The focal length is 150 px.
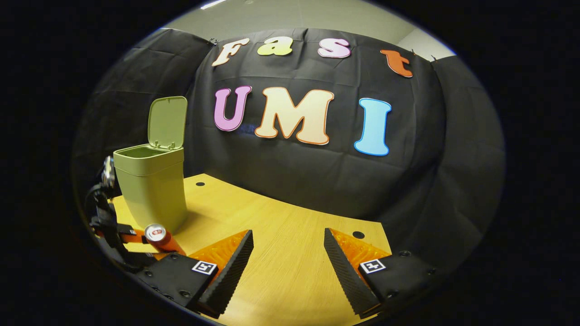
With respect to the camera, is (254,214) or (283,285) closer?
(283,285)

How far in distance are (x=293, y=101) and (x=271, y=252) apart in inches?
27.31

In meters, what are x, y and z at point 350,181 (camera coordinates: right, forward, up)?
(0.281, 0.624, -0.017)

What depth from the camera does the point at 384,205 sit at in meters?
0.597

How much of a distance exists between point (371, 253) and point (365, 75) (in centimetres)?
80.3

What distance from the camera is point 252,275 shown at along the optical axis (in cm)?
28.4

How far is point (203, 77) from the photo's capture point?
68.0 centimetres

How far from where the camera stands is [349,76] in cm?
50.7

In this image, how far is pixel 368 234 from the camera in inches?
19.98

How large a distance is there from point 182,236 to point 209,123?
29.53 inches

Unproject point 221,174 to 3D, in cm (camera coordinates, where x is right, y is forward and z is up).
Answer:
(-40.2, 85.0, 2.4)

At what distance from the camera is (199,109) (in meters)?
0.768

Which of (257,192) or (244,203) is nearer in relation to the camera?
(244,203)

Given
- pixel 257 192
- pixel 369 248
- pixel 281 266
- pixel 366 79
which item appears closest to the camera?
pixel 369 248

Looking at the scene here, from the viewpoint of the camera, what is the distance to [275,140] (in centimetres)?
68.8

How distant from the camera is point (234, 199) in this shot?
0.676m

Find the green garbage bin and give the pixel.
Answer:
(152, 190)

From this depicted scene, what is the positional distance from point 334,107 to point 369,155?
285 mm
